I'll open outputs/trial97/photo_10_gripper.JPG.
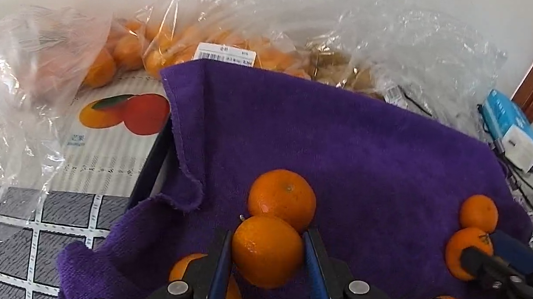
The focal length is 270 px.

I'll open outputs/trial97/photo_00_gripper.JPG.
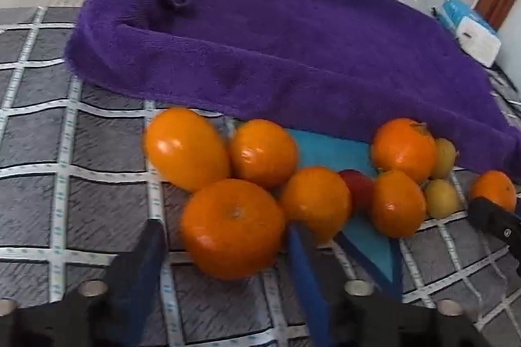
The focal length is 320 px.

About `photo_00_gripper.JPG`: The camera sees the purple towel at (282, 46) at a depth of 22.8 centimeters.
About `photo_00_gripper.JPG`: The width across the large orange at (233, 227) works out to 3.8 centimeters.
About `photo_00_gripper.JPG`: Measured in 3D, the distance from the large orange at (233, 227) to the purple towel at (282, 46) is 16.5 centimeters.
